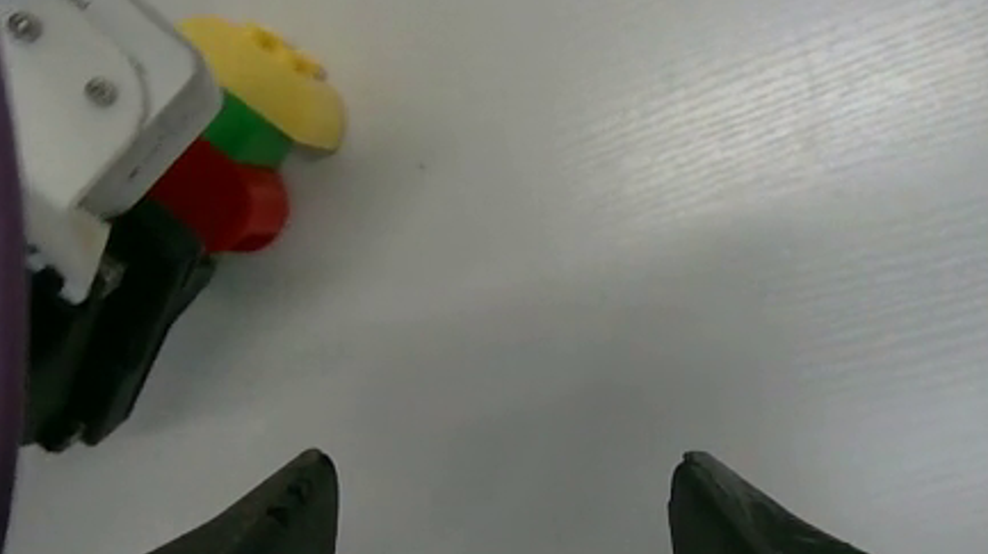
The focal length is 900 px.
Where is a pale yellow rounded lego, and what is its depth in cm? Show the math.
Location: (281, 83)
Opposite edges: (200, 18), (344, 134)
Apparent span = √((344 − 200)² + (134 − 18)²) = 185 px
True span ≈ 6.4 cm
Distance = focal length × true span ÷ apparent span = 900 × 6.4 ÷ 185 = 31.1 cm
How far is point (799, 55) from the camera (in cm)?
30.7
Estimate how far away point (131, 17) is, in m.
0.183
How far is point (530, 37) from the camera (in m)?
0.325
